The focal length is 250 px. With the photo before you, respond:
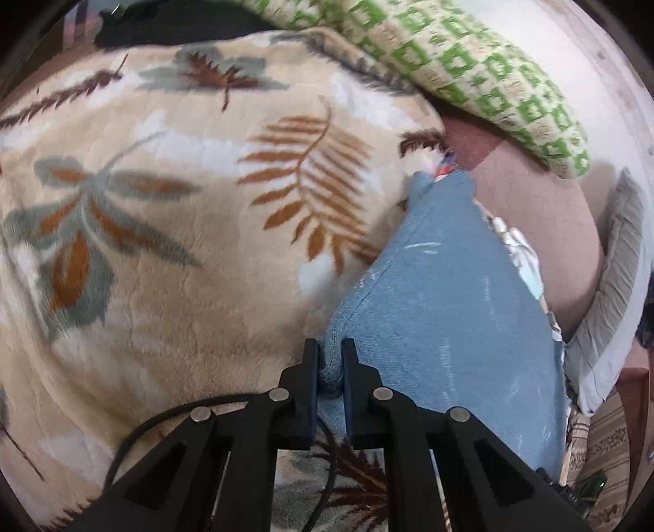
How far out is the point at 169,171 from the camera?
5.27 inches

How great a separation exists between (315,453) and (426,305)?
0.12m

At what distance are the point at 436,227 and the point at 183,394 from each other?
0.22 metres

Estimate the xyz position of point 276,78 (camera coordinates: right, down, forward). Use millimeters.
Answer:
(-56, -225, 210)

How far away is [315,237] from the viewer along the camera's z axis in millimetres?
172

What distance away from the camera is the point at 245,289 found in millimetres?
139

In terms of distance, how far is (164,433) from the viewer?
0.09m

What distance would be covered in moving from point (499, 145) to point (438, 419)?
1.397 feet

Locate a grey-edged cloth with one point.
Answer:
(613, 295)

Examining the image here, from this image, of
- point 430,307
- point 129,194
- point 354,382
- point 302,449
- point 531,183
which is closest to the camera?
point 302,449

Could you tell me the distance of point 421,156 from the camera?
0.959ft

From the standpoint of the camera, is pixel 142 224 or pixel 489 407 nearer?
pixel 142 224

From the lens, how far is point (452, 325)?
7.03 inches

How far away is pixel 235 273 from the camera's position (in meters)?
0.14

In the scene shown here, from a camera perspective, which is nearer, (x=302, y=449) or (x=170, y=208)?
(x=302, y=449)

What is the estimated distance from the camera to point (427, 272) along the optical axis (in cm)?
17.8

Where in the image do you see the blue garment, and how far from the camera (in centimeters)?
(441, 311), 17.5 centimeters

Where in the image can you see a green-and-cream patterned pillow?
(470, 65)

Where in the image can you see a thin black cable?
(156, 418)

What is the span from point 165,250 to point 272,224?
7.1cm

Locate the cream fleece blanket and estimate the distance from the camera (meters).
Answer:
(184, 245), 0.128 meters

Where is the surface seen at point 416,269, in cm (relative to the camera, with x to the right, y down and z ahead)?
(6.5, -0.8, 17.3)
